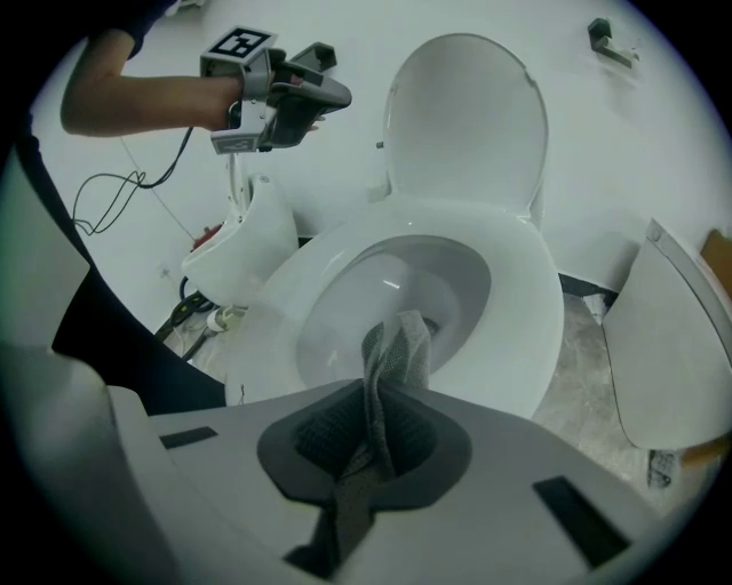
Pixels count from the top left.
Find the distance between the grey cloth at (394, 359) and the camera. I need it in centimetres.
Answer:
Approximately 10.7 centimetres.
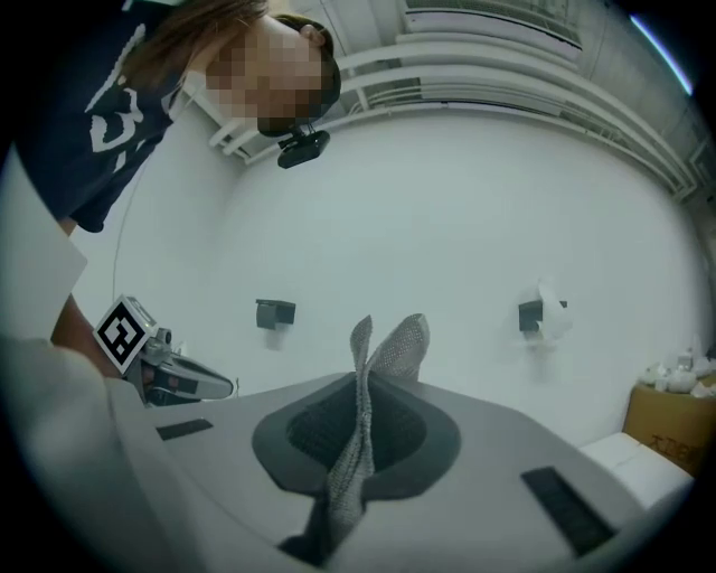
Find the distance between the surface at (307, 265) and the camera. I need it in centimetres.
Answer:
Approximately 87.3 centimetres.
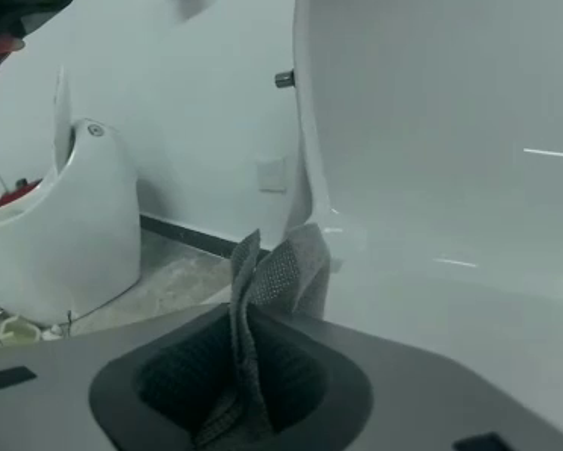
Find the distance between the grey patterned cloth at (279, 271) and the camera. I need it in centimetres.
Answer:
Approximately 11.5 centimetres.
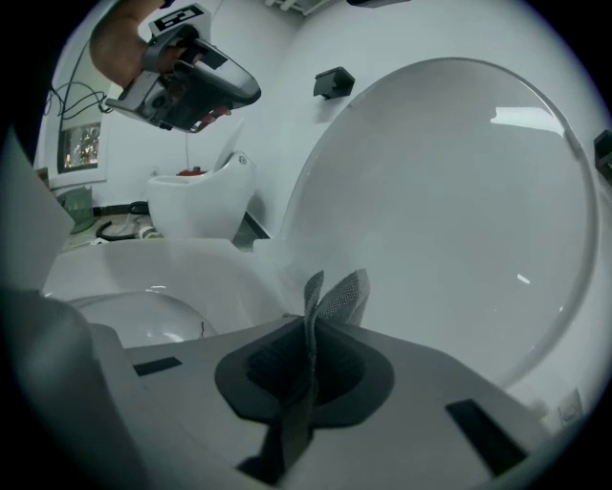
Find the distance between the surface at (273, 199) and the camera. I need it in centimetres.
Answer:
Approximately 100.8 centimetres.
